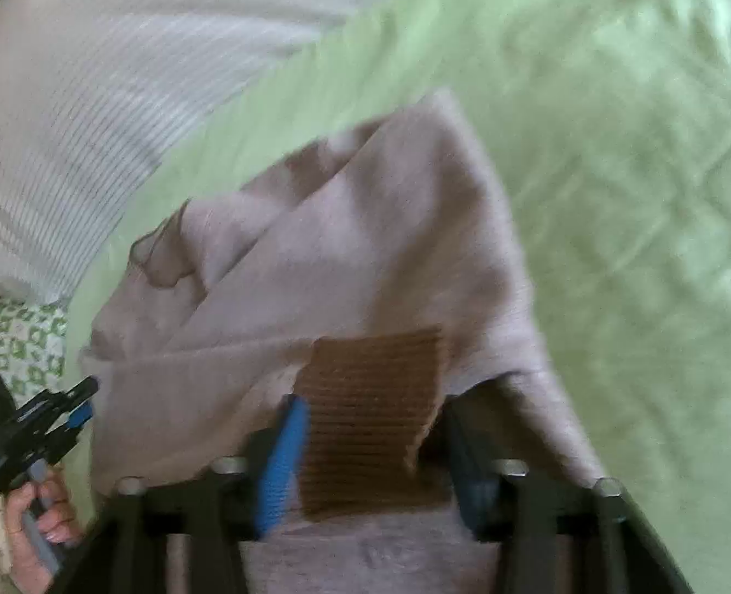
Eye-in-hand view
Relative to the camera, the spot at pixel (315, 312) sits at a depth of 0.17 m.
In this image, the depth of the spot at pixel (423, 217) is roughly 0.16 m.
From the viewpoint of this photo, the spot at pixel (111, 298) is 0.29 m away.
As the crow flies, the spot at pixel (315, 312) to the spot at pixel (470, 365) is 0.09 m.
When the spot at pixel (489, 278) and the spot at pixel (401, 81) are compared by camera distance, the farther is the spot at pixel (401, 81).
